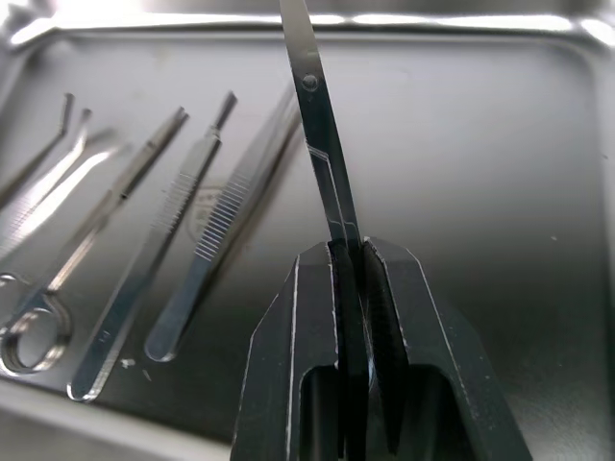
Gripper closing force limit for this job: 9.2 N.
Prompt: Taking depth into account, what's the distance between the surface at 576,15 and the thin metal instrument at 317,125? Round it.
Response: 13 cm

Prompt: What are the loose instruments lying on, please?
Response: They are lying on a shiny grey tray with raised edges.

Prompt: How far do you reckon the surface at 548,21 is from the surface at 311,138? Round it.
Response: 12 cm

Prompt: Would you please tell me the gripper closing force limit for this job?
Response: The gripper closing force limit for this job is 9.2 N.

Prompt: Nearer to camera: the surface at 576,15, or the surface at 559,386?
Response: the surface at 559,386

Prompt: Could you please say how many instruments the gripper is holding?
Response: The gripper is holding one instrument.

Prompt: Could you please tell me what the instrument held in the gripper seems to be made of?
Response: Shiny metal, probably steel

Prompt: From the camera, how far is the thin metal instrument at 317,125? Round it.
Response: 9 cm

